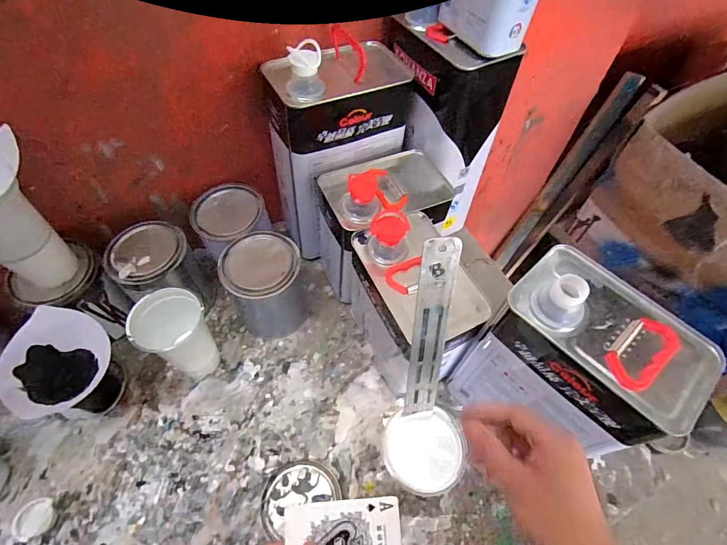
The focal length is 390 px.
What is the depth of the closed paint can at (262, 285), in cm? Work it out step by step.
Endpoints: (263, 231), (263, 339)
Actual size ≈ 15.6 cm
Size in pixels = 339 - 231 = 108 px
Depth = focal length × actual size / size in pixels = 390 × 15.6 / 108 = 56.3 cm
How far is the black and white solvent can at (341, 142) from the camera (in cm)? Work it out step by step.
Endpoints: (319, 55), (319, 256)
Actual size ≈ 29.2 cm
Size in pixels = 256 - 55 = 201 px
Depth = focal length × actual size / size in pixels = 390 × 29.2 / 201 = 56.7 cm
